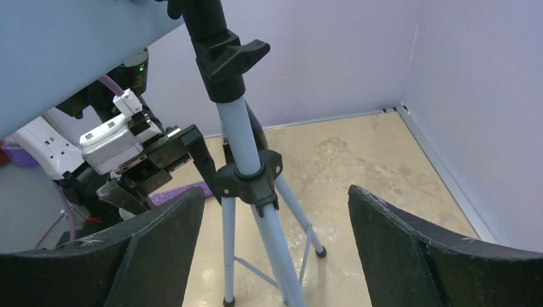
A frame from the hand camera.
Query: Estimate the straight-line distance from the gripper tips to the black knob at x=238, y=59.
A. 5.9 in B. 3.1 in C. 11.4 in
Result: B. 3.1 in
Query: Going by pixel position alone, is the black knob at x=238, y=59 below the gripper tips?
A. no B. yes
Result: A. no
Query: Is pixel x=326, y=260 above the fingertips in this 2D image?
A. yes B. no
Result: B. no
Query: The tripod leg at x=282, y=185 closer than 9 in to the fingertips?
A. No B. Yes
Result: B. Yes
